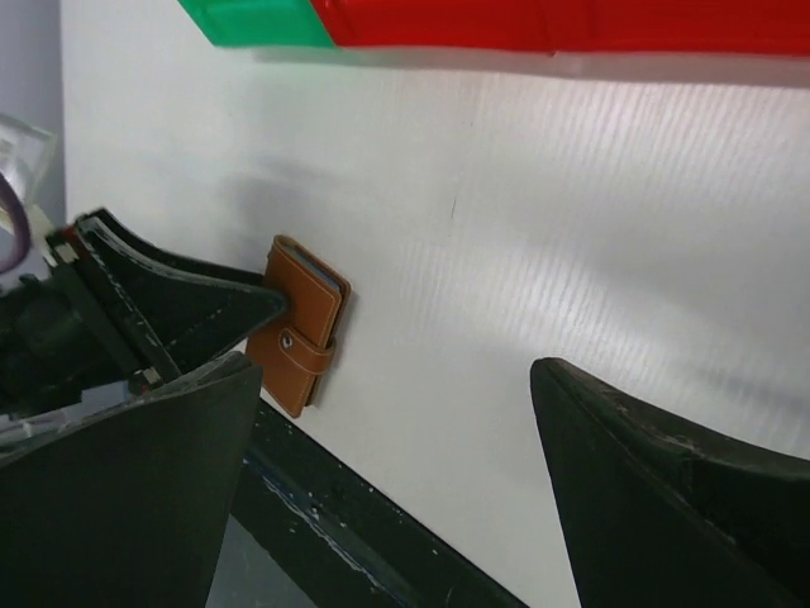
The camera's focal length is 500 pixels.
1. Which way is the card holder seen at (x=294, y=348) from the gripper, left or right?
left
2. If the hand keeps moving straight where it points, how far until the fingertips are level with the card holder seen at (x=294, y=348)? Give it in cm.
11.3 cm
